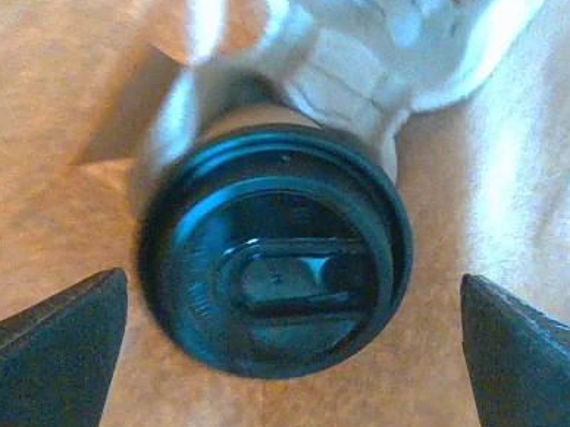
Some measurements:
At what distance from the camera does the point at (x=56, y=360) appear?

4.4 inches

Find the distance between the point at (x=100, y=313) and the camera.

5.3 inches

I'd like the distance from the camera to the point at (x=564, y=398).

3.3 inches

